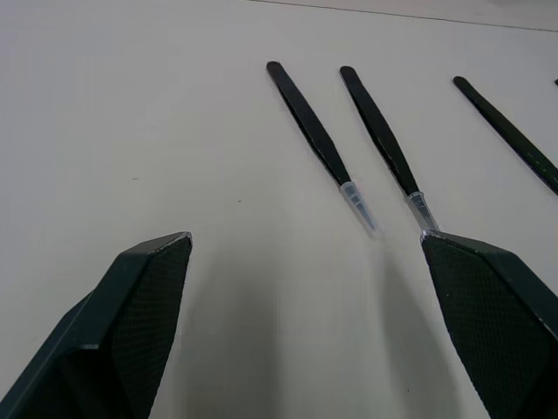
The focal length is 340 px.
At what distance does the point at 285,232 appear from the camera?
12.7 cm

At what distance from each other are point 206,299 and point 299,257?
0.035 meters

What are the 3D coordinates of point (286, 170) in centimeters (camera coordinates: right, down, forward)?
(0.3, -1.6, 14.5)

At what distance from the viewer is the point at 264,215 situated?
131 mm

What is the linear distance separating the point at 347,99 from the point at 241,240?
9.9 centimetres

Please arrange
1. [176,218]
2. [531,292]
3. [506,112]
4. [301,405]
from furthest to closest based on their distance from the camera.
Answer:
[506,112] → [176,218] → [301,405] → [531,292]

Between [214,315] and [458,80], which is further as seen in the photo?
[458,80]

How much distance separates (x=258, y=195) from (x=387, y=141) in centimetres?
6.7

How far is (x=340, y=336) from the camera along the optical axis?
0.106 meters

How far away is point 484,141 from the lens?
16.8cm

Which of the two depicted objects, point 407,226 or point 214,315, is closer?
point 214,315

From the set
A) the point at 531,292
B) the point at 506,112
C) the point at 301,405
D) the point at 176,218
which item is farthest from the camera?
the point at 506,112

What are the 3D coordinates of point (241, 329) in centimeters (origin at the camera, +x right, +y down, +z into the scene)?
(-1.1, 3.7, 10.4)

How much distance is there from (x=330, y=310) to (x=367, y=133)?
9.1cm

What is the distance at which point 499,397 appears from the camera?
6.7cm

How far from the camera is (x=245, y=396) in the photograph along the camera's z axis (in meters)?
0.093

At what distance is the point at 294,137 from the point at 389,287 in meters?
0.079

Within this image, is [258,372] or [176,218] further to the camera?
[176,218]

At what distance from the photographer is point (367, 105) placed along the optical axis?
17.3cm

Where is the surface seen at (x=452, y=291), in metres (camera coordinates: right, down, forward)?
(0.043, 0.021, 0.085)

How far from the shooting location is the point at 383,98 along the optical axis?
178 mm

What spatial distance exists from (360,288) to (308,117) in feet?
0.282

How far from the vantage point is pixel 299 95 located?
173mm
